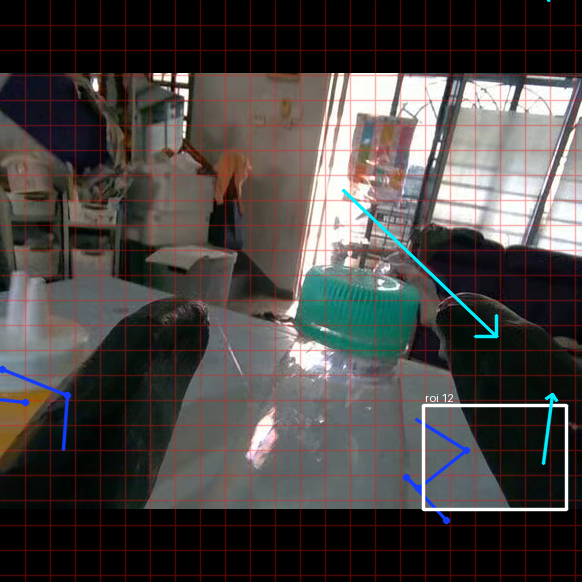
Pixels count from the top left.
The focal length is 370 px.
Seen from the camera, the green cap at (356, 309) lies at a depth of 0.085 m.
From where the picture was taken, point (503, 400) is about 0.070 m away.
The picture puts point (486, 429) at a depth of 0.075 m.
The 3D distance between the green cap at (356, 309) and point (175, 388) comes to 0.044 m.
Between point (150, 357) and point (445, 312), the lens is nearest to point (150, 357).
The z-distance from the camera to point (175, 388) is 0.080 m.
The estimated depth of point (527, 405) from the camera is 0.064 m.
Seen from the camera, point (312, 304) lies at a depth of 0.090 m.
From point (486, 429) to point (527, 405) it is 0.014 m.
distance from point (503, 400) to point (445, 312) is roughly 0.027 m
